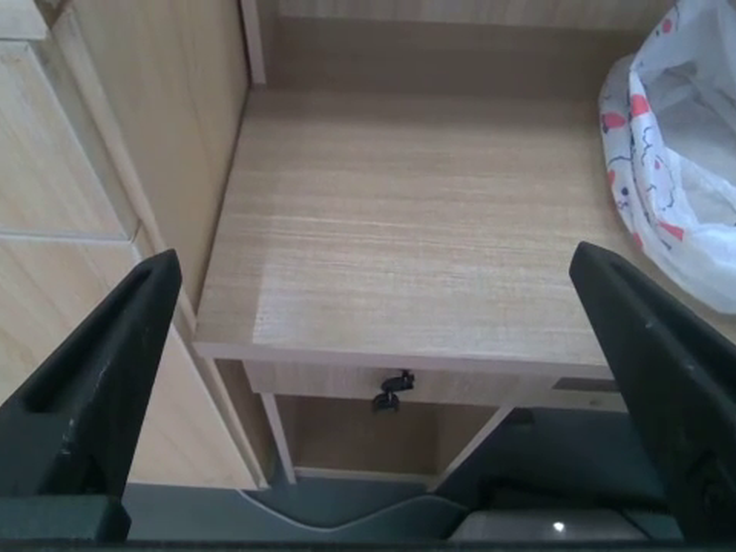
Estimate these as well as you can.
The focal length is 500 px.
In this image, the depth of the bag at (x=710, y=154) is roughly 547 millimeters.
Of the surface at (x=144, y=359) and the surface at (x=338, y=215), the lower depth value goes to the surface at (x=144, y=359).
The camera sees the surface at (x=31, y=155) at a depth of 235 millimeters.
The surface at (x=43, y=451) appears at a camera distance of 69 millimeters.
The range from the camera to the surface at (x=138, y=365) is 99 millimeters.
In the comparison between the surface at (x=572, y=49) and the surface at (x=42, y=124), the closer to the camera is the surface at (x=42, y=124).
